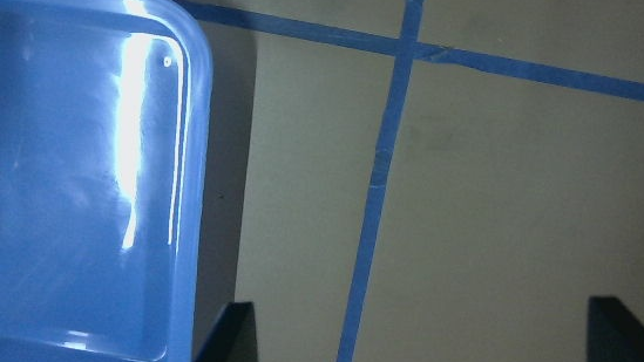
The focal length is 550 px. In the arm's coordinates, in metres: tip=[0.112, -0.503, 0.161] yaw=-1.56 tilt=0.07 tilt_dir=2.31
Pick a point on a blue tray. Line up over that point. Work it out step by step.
Blue tray: at (106, 67)
Going straight down, the gripper lands at: (412, 168)
Gap right in the picture ~ -0.176 m
Gap up in the picture ~ 0.065 m
Picture right, in the arm's axes = (cos(yaw), sin(yaw)) = (cos(-1.56), sin(-1.56)) = (0.011, -1.000)
Picture up, in the arm's axes = (-sin(yaw), cos(yaw)) = (1.000, 0.011)
Move = gap right * picture right + gap up * picture up = -0.176 * (0.011, -1.000) + 0.065 * (1.000, 0.011) = (0.063, 0.177) m
Goal = tip + move = (0.112, -0.503) + (0.063, 0.177) = (0.175, -0.326) m
Distance to move = sqrt(0.063**2 + 0.177**2) = 0.188 m
Already lined up (within 0.02 m)? 0.188 >= 0.02, so no
